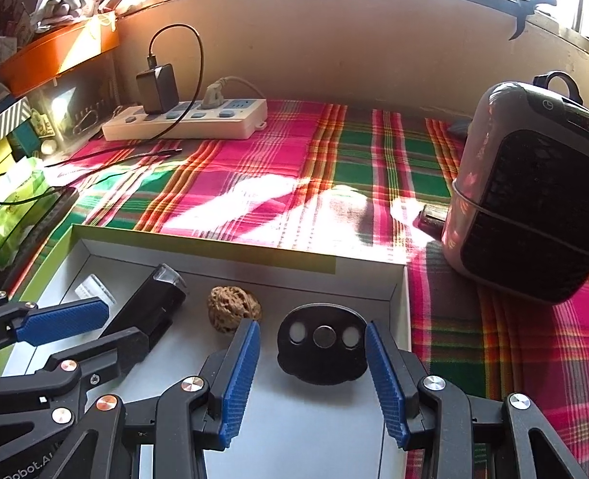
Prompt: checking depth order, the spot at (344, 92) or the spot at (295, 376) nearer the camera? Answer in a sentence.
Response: Out of the spot at (344, 92) and the spot at (295, 376), closest to the camera is the spot at (295, 376).

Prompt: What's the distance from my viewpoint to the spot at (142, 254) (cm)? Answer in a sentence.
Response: From the look of it, the spot at (142, 254) is 19.0 centimetres from the camera.

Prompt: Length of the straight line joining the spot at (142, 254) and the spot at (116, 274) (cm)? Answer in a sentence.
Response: The segment joining the spot at (142, 254) and the spot at (116, 274) has a length of 3.1 centimetres.

